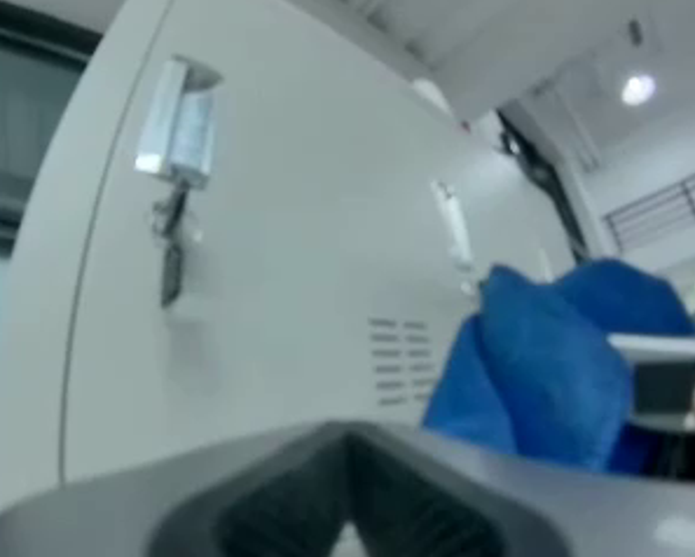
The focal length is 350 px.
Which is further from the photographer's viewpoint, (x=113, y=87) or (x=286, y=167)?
(x=286, y=167)

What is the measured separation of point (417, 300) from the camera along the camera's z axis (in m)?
0.292

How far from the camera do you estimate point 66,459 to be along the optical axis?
11.1cm

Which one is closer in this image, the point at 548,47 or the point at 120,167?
the point at 120,167

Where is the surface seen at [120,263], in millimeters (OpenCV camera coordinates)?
(-108, -6, 150)

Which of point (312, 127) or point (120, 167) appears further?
point (312, 127)

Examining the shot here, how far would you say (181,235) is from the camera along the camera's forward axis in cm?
15.2

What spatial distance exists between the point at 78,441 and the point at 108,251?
8.5 centimetres

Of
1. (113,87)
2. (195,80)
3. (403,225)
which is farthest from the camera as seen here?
(403,225)

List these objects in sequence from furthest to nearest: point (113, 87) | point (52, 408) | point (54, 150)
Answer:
point (113, 87) > point (54, 150) > point (52, 408)

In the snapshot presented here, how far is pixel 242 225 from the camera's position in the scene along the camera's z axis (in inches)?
8.01

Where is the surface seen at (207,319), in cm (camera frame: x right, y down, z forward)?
(-7.1, 2.2, 17.3)

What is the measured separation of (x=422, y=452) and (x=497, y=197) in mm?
515

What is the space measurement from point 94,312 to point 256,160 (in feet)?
0.462

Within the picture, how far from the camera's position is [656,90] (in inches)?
162.00

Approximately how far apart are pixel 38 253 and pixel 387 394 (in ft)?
0.707

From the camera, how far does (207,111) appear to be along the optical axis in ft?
0.693

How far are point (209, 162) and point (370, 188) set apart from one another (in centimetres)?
14.6

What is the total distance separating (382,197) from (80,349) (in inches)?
9.99

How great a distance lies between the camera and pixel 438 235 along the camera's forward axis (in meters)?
0.352

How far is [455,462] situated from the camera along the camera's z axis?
81mm

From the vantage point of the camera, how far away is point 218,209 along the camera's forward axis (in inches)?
7.73

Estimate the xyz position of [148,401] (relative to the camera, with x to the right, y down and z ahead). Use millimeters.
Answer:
(-87, 56, 141)
